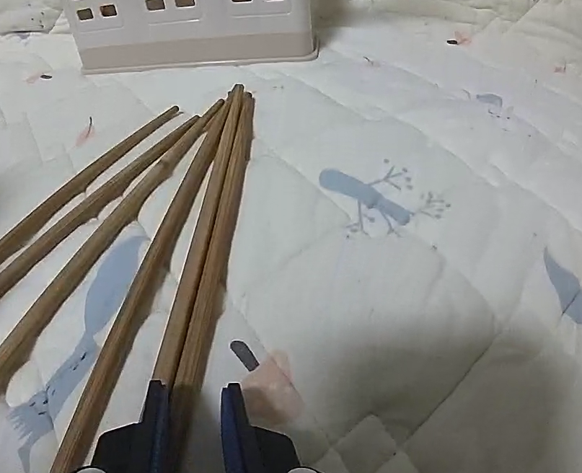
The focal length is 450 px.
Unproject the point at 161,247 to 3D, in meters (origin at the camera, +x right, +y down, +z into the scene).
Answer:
(-0.051, 0.004, 0.170)

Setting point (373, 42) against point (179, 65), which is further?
point (373, 42)

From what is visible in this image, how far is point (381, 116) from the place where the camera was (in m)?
0.247

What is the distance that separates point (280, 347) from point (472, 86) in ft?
0.783

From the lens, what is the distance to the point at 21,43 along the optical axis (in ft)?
1.198

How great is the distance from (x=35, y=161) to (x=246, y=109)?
5.09 inches

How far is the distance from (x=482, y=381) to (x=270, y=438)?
0.256 feet

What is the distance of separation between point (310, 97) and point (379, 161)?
0.241ft

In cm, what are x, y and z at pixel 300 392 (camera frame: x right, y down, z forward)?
(0.4, 4.7, 13.1)

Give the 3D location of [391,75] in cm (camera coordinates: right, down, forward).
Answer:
(7.3, -11.1, 29.0)

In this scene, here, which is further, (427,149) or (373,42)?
(373,42)

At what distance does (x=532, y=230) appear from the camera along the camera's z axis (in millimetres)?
181

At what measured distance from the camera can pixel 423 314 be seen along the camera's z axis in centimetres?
15.1

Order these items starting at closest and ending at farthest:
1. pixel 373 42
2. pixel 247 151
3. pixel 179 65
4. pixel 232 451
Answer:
pixel 232 451 < pixel 247 151 < pixel 179 65 < pixel 373 42

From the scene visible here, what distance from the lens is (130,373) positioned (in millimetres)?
133

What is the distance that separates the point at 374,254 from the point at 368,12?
27.8 centimetres

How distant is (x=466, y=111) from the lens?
0.836ft

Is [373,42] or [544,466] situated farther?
[373,42]

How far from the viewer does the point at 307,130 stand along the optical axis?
0.773 ft

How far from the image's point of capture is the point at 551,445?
0.372 ft

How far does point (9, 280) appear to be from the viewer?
16.2 cm

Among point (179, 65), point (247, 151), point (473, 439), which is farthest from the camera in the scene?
point (179, 65)

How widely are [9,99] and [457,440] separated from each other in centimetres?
38.2
